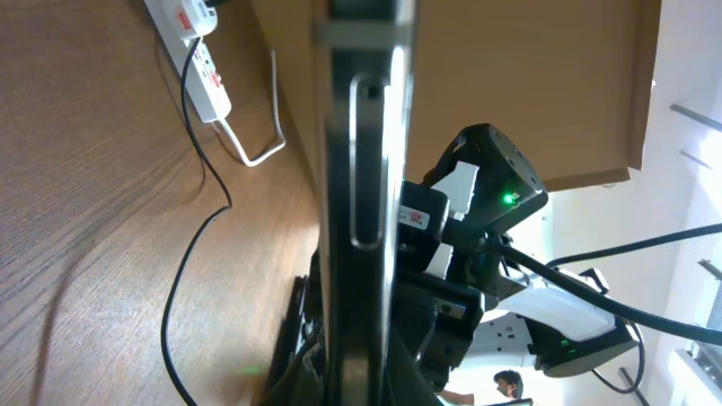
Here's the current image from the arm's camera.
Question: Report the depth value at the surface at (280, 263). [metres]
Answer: 0.635 m

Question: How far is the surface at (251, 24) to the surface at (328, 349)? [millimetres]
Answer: 803 mm

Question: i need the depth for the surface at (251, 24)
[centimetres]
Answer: 73.3 cm

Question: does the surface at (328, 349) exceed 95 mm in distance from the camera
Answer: no

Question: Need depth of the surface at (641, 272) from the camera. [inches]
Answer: 108.4 in

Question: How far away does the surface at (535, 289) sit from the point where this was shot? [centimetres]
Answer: 32.2 cm

